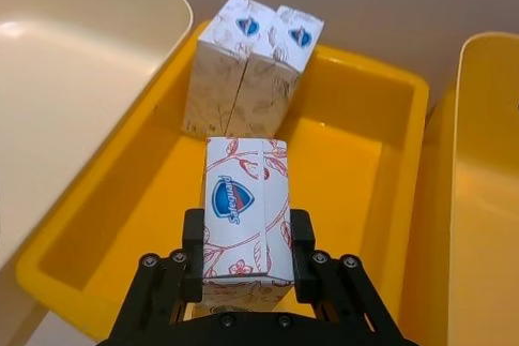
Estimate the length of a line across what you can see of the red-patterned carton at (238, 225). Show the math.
Real size: about 3.1 cm
Opposite edges: (205, 224), (289, 228)
Size in the image = sqrt((289 - 205)^2 + (228 - 224)^2) = 84 px
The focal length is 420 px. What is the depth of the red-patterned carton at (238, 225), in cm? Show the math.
Depth = focal length * real size / size in the image = 420 * 3.1 / 84 = 15.5 cm
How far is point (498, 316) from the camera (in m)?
0.27
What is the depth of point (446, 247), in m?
0.17
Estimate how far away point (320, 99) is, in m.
0.34
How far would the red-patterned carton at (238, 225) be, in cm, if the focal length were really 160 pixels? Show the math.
Depth = focal length * real size / size in the image = 160 * 3.1 / 84 = 5.9 cm
